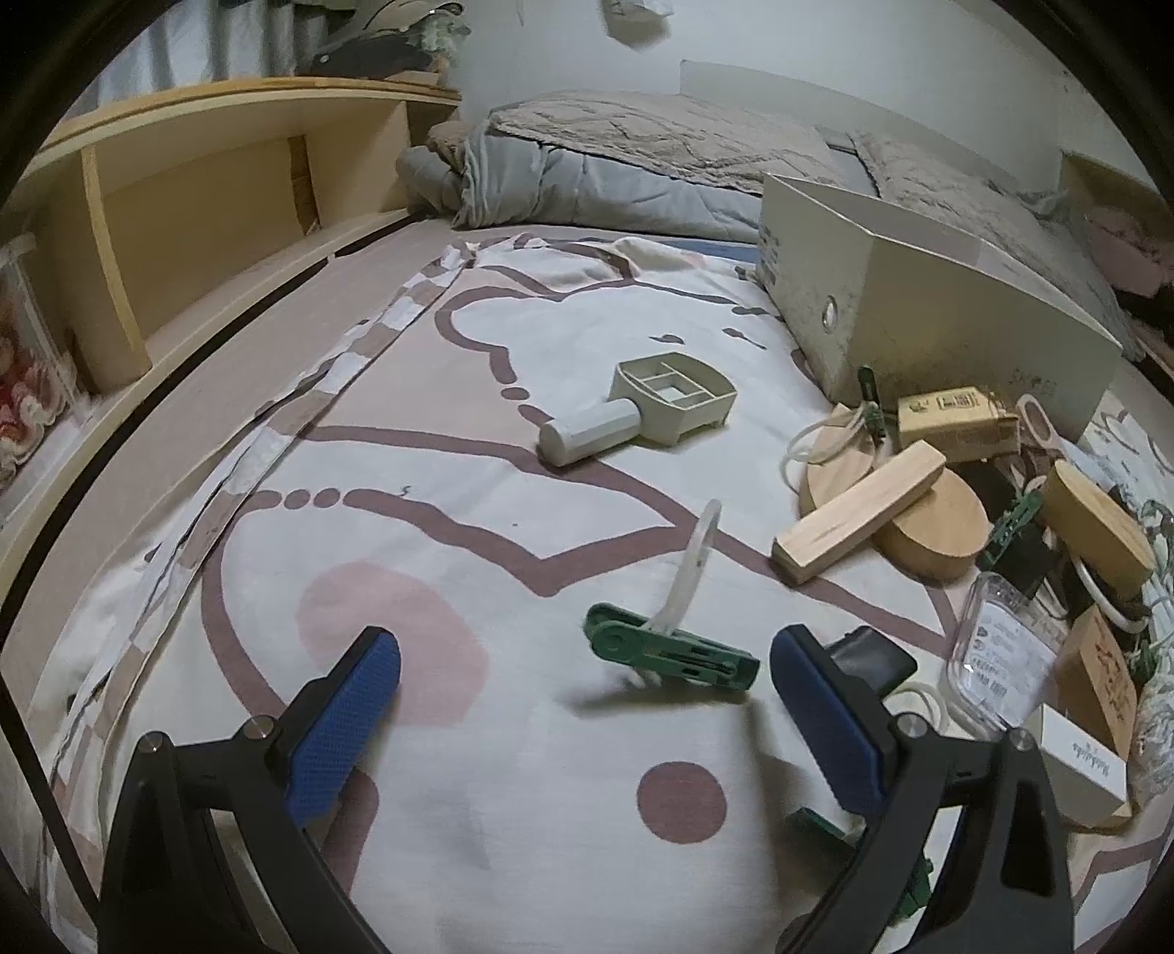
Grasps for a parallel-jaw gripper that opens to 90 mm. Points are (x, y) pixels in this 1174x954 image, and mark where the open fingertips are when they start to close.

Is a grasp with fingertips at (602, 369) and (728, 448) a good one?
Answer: Yes

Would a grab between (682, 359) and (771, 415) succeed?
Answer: No

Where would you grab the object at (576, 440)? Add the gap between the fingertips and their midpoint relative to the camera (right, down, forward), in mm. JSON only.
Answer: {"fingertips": [[596, 379], [693, 449]], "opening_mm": 69, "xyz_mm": [28, -45, 214]}

